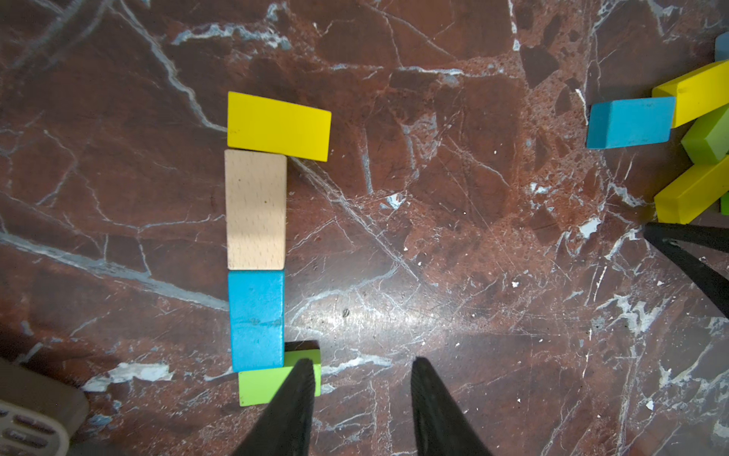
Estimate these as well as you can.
Q: fingertip offset to the teal rectangular block at [629, 122] in gripper frame, in mm?
Right by 188mm, up by 68mm, forward by 129mm
